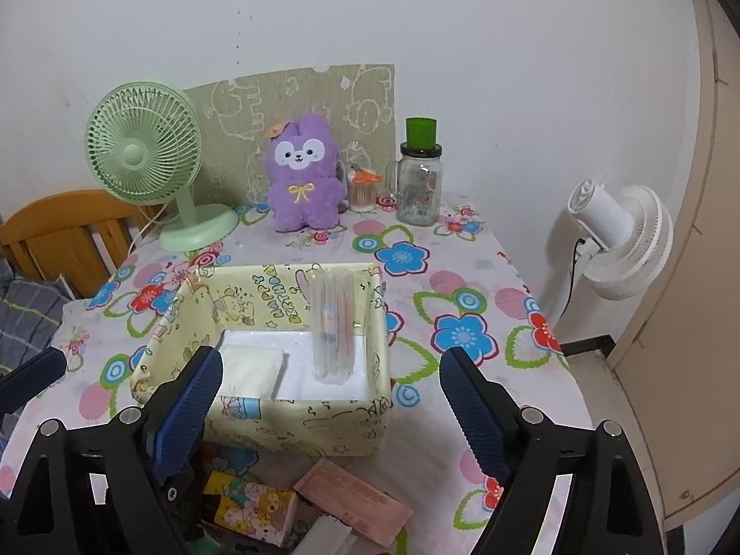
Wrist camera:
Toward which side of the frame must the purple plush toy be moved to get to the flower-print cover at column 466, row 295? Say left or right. right
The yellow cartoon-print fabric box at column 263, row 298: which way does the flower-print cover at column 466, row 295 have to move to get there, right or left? left
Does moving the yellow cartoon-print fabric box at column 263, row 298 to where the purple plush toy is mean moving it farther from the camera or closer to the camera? farther
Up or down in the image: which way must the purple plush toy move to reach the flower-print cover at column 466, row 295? down
